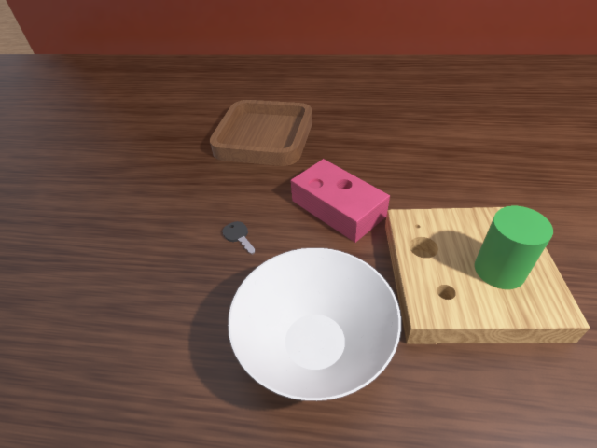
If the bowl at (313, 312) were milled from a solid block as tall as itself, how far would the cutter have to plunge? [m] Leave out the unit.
0.037

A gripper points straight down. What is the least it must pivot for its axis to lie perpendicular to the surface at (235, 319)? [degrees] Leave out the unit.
53

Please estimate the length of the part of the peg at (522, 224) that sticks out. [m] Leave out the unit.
0.048

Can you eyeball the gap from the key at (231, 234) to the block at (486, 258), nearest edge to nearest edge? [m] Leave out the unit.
0.116

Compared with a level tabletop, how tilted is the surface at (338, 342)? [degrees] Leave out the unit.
0

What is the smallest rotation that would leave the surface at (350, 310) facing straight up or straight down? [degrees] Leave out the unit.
47

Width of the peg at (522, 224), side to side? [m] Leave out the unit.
0.035

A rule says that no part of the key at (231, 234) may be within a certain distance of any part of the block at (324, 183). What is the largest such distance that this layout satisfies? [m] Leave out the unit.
0.055

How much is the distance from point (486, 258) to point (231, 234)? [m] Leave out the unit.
0.207

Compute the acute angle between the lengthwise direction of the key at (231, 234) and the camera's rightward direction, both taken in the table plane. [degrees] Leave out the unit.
56

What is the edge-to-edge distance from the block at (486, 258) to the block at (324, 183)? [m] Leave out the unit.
0.006

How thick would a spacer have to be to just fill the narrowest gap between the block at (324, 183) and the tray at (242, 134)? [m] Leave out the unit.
0.042

